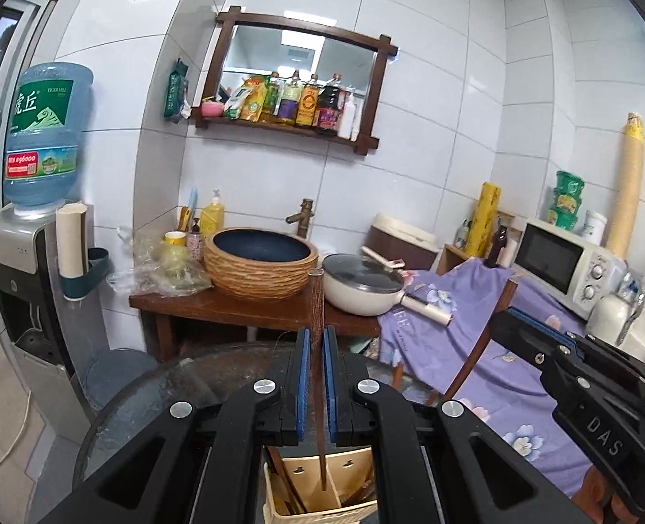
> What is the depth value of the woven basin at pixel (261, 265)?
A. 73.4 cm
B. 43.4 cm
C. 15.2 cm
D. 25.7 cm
A. 73.4 cm
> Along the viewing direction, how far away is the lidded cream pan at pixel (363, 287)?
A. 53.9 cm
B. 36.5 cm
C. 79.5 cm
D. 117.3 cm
C. 79.5 cm
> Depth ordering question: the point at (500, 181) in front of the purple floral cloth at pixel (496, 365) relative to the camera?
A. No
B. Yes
A. No
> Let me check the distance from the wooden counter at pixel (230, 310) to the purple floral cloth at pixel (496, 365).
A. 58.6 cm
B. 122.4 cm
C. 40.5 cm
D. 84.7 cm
D. 84.7 cm
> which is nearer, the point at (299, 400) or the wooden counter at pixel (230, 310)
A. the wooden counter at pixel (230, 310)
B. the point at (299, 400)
B. the point at (299, 400)
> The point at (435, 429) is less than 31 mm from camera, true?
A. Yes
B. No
B. No
